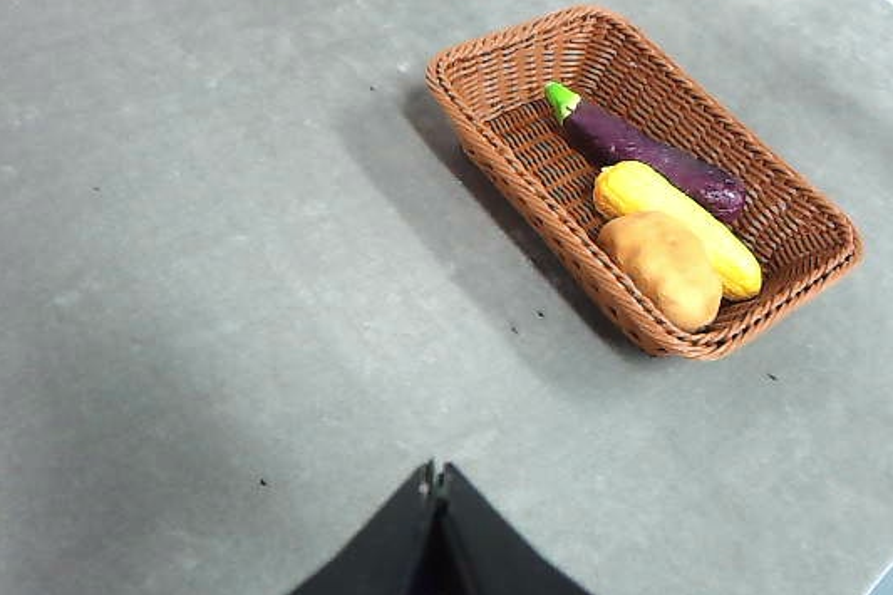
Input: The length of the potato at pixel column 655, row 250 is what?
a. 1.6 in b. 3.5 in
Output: b.
